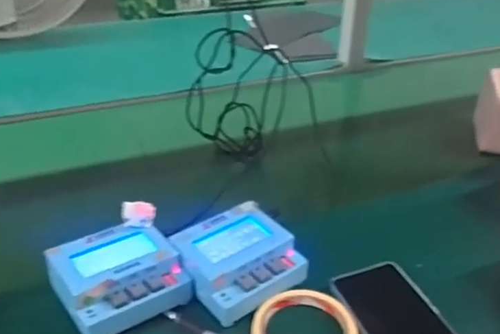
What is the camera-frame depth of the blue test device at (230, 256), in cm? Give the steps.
Edges: (195, 294), (294, 237)
Actual size parallel to the image plane ≈ 11.4 cm
Size in pixels = √((294 - 195)² + (294 - 237)²) = 114 px
Focal length ≈ 530 px
Depth = focal length · actual size / size in pixels = 530 · 11.4 / 114 = 53.0 cm
